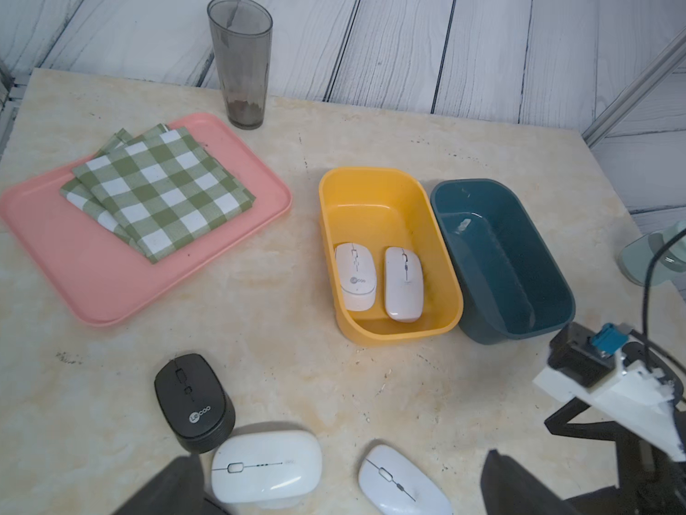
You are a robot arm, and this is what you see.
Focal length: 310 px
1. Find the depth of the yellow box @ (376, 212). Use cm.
49 cm
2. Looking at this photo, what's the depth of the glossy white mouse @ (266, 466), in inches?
12 in
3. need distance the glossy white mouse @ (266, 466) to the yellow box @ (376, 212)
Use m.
0.36 m
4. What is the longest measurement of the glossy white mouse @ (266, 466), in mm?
109 mm
